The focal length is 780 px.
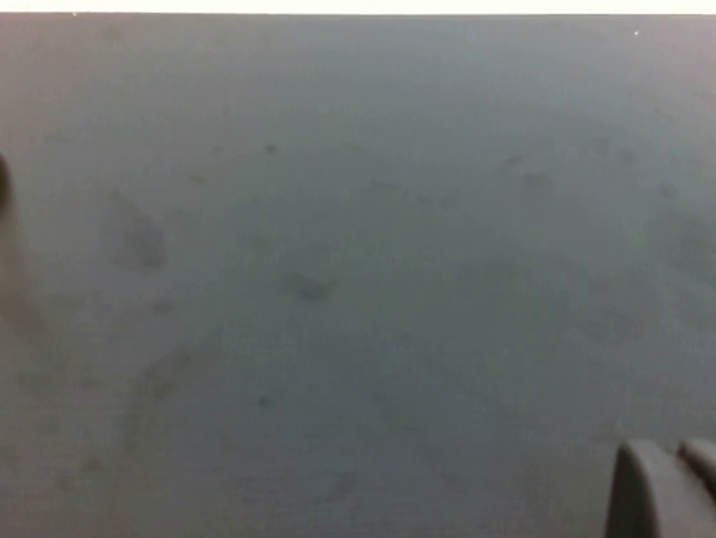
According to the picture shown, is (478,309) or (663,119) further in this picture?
(663,119)

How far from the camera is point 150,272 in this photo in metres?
0.362

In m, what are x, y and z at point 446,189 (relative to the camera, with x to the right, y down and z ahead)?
(0.048, -0.043, 0.422)

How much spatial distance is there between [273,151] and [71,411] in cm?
19.4

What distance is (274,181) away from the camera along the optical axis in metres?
0.419

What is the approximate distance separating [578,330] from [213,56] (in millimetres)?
307

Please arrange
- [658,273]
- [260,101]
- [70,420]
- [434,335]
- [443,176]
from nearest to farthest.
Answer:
1. [70,420]
2. [434,335]
3. [658,273]
4. [443,176]
5. [260,101]

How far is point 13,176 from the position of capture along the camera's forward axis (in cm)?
40.9

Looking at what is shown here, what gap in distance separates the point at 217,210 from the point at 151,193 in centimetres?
3.7

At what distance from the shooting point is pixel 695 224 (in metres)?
0.408

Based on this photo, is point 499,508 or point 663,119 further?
point 663,119

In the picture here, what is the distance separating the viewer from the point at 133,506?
0.900 ft

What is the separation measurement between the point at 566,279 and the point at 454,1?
0.327 m

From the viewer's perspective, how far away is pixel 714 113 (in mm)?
496

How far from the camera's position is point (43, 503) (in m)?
0.273

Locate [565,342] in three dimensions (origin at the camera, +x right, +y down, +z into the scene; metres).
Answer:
(0.091, 0.032, 0.342)

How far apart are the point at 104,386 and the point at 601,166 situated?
29.1 cm

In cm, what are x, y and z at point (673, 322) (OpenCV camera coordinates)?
(14.2, 2.4, 35.4)

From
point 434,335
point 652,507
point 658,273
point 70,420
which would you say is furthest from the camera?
point 658,273

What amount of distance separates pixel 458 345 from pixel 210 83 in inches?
10.02

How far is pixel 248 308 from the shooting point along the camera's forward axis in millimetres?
348

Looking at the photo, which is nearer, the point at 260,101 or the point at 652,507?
the point at 652,507

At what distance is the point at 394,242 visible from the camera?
1.270 feet
